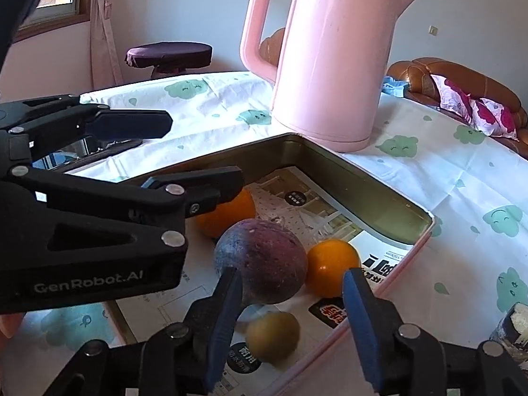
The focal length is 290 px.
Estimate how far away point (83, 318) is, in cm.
12.8
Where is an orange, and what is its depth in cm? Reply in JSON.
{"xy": [330, 257], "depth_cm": 16.5}
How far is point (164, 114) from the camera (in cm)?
16.3
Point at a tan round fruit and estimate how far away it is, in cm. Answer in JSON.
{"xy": [272, 336], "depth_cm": 13.1}
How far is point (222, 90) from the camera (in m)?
0.412
